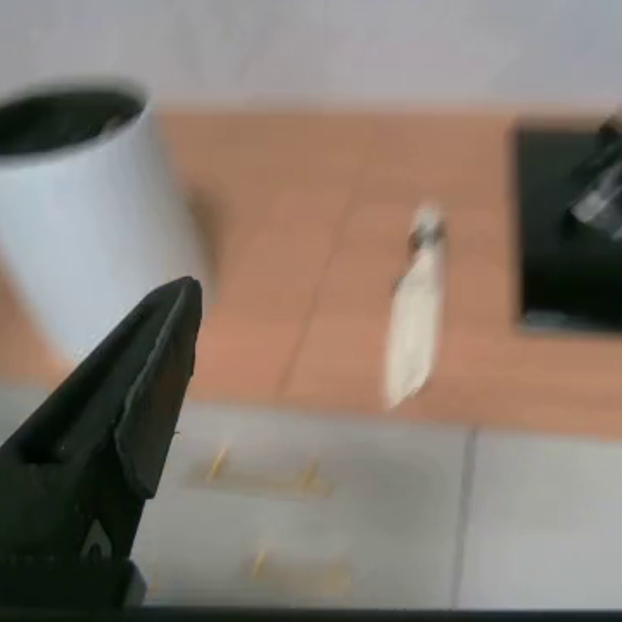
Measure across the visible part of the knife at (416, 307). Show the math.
Physical size ≈ 4.7 cm
Edges: (390, 304), (442, 311)
Apparent size = √((442 - 390)² + (311 - 304)²) = 52 px
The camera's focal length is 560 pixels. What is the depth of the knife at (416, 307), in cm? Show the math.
Distance = focal length · physical size / apparent size = 560 · 4.7 / 52 = 50.6 cm
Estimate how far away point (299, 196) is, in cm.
68.1
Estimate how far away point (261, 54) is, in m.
0.884
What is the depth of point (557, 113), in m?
0.812
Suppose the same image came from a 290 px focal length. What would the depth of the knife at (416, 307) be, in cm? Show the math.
Distance = focal length · physical size / apparent size = 290 · 4.7 / 52 = 26.2 cm
